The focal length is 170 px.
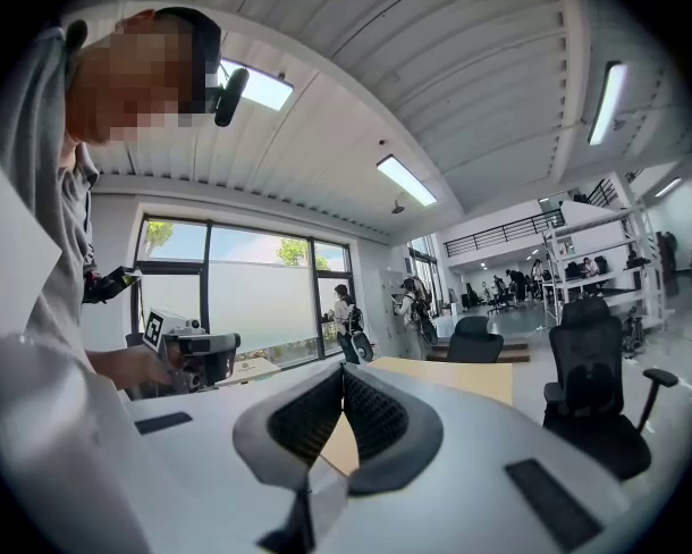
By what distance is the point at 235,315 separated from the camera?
2020 mm

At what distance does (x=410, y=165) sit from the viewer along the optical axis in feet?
6.22

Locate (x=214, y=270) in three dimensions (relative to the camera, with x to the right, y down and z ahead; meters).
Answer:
(-1.734, -0.089, 1.937)

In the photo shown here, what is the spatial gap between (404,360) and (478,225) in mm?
4959

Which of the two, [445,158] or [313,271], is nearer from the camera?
[445,158]

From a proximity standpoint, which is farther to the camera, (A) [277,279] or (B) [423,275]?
(B) [423,275]

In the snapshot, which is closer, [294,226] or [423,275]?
[294,226]

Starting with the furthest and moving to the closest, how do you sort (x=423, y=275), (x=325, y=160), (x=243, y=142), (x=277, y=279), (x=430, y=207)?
(x=423, y=275)
(x=430, y=207)
(x=277, y=279)
(x=325, y=160)
(x=243, y=142)

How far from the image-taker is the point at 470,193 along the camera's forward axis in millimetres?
2462

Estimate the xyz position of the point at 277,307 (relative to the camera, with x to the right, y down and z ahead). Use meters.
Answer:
(-1.037, 0.453, 2.452)

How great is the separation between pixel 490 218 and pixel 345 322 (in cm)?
493.2

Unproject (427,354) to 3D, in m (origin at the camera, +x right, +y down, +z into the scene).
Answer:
(1.525, 1.456, 2.862)

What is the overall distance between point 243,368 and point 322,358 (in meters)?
1.53

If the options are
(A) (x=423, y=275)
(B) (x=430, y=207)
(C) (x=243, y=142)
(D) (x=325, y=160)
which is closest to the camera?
(C) (x=243, y=142)

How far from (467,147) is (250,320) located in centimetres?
361.9

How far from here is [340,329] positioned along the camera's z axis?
2.42m

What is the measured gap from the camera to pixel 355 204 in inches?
107.64

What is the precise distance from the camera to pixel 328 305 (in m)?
3.05

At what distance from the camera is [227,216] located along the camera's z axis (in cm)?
193.6

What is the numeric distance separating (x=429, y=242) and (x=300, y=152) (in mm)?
4768

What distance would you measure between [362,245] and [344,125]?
2.40 metres

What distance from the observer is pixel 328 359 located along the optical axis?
271.6cm

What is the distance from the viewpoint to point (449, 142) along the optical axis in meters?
1.51
